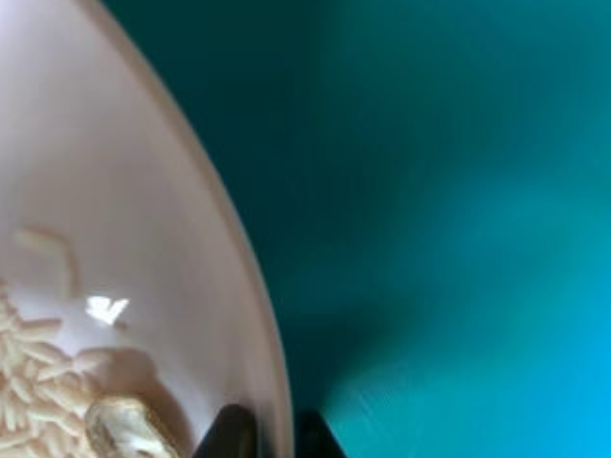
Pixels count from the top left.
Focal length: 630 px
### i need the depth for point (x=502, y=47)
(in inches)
Maybe 3.0 in.

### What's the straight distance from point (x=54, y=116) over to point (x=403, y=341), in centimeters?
Around 5.9 cm.

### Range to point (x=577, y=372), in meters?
Around 0.097 m.

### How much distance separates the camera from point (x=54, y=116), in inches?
Roughly 3.2 in from the viewpoint.

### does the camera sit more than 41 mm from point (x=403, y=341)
Yes.

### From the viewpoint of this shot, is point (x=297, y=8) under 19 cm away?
Yes.

